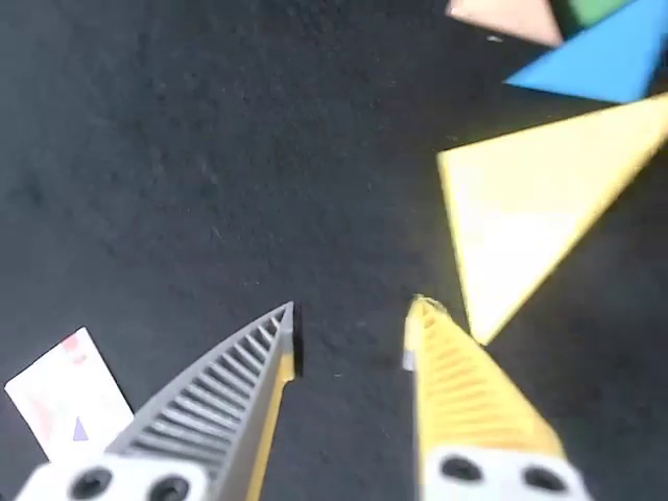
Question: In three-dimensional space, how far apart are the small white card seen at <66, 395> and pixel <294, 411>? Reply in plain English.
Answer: My estimate is 0.157 m.

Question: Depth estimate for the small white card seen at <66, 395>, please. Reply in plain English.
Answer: 0.286 m or so.

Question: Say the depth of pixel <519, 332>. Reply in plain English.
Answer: Around 0.169 m.

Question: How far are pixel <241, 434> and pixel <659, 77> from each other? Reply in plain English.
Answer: My estimate is 0.147 m.

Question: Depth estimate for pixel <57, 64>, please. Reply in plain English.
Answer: About 0.236 m from the camera.

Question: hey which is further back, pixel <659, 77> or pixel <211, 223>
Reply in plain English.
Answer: It's pixel <211, 223>.

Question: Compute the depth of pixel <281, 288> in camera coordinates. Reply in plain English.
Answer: Maybe 0.205 m.

